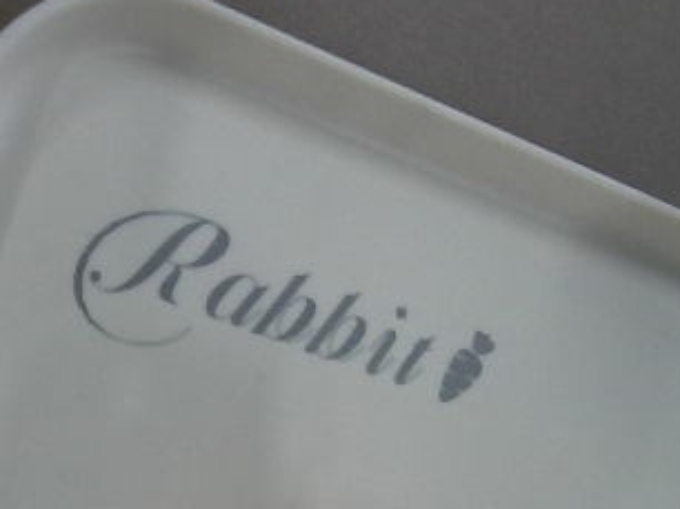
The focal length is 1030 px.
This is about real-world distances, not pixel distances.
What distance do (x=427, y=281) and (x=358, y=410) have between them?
0.101 feet

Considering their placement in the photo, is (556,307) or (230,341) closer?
(230,341)

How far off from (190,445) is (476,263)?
7.3 centimetres

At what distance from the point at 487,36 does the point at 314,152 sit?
50 mm

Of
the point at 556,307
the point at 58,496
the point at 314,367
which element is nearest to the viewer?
the point at 58,496

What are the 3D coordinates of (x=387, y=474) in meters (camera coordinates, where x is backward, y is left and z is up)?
(-0.208, -0.010, -0.044)

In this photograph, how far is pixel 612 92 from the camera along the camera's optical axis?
9.62 inches

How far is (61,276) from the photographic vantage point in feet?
0.608

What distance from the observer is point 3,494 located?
17.6cm

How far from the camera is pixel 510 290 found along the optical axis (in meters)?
0.225

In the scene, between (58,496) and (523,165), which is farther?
(523,165)

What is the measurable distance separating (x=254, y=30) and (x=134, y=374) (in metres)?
0.069

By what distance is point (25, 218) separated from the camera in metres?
0.184

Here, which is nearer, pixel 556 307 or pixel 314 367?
pixel 314 367

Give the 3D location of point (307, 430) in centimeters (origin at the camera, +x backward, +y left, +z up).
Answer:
(-20.2, 0.6, -3.4)

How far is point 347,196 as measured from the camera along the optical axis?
212mm

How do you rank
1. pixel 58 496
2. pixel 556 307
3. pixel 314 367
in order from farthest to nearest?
1. pixel 556 307
2. pixel 314 367
3. pixel 58 496

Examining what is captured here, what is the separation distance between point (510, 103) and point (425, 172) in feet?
0.092

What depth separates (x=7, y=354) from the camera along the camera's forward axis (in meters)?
0.180

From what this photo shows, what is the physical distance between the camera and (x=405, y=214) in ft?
0.712

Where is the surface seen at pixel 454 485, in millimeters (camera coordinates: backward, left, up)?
(-214, -23, -48)

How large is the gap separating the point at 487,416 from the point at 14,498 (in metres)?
0.099

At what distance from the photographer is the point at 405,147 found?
0.709 feet
